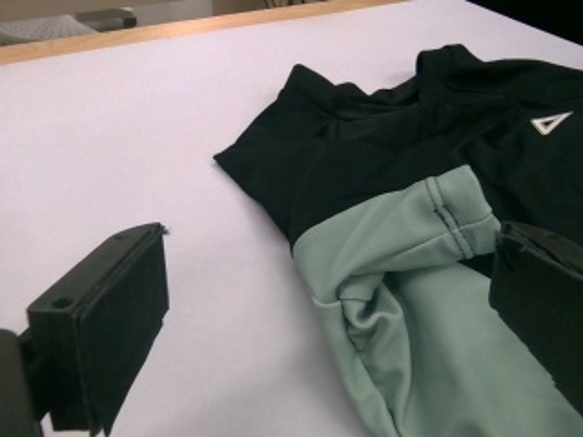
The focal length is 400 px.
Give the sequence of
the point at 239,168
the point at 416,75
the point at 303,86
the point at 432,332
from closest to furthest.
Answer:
the point at 432,332 → the point at 239,168 → the point at 303,86 → the point at 416,75

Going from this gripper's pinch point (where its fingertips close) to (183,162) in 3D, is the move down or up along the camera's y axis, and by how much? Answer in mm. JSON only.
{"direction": "up", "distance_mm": 41}

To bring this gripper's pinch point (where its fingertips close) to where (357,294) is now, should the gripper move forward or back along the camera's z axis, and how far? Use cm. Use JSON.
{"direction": "forward", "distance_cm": 2.6}

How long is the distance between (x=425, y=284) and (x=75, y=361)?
0.114 metres

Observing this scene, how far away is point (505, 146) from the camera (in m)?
0.255

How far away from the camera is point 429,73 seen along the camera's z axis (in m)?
0.304

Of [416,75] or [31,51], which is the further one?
[31,51]

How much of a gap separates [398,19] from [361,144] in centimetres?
29.6

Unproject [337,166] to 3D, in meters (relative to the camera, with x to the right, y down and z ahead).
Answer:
(0.024, -0.026, 0.202)

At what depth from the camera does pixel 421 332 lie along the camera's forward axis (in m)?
0.138

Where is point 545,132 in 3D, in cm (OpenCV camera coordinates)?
(16.8, -5.7, 26.1)

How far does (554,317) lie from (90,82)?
12.78 inches

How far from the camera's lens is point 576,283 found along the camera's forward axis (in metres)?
0.070

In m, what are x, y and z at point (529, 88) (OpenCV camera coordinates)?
(0.196, -0.107, 0.326)

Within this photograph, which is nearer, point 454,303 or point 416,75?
point 454,303

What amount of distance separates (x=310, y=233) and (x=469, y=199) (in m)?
0.061

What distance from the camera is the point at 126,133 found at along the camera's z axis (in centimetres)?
25.3

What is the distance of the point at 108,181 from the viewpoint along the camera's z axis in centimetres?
22.0

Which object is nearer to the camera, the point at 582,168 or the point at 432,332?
the point at 432,332

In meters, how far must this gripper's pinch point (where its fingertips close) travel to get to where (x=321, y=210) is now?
0.066

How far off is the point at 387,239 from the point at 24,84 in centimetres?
29.6

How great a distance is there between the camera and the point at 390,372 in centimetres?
13.7

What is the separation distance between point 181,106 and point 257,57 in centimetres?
10.4

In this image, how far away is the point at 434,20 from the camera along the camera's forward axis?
0.452 m

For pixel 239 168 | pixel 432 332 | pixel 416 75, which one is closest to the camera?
pixel 432 332

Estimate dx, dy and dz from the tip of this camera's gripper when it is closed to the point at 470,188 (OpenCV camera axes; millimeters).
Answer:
(51, -17, 17)

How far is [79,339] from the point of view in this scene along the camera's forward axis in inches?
2.40
